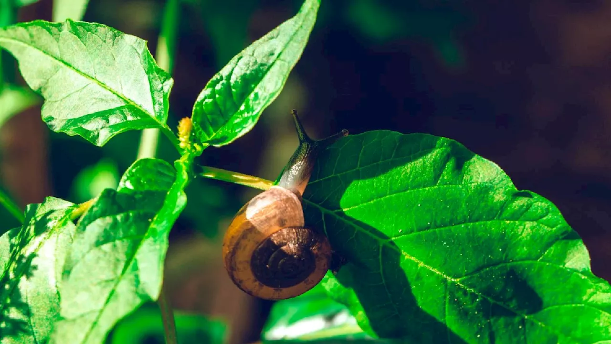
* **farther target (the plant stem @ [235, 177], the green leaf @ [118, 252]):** the plant stem
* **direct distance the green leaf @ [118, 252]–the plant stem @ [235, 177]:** 3.3 centimeters
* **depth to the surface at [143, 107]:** 17.1 centimeters
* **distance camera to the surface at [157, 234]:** 14.9 centimeters
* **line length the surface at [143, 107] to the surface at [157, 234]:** 3.3 centimeters
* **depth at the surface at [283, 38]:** 16.0 centimeters
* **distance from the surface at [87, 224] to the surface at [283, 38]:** 4.9 centimeters
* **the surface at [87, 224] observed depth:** 14.9 centimeters
